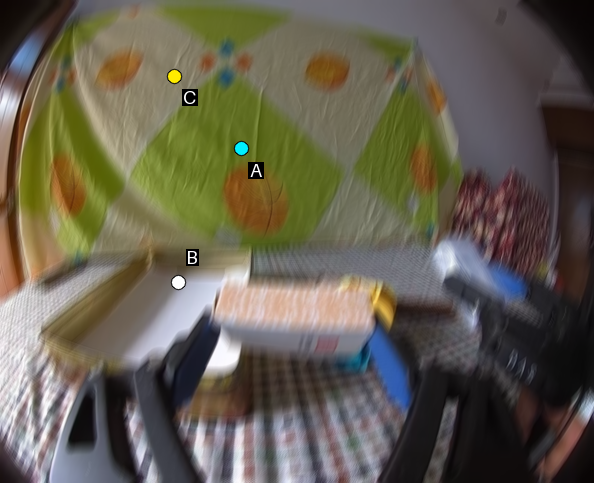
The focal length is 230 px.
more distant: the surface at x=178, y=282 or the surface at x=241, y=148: The surface at x=241, y=148.
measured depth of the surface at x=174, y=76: 0.363 m.
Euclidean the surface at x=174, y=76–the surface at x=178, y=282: 0.479 m.
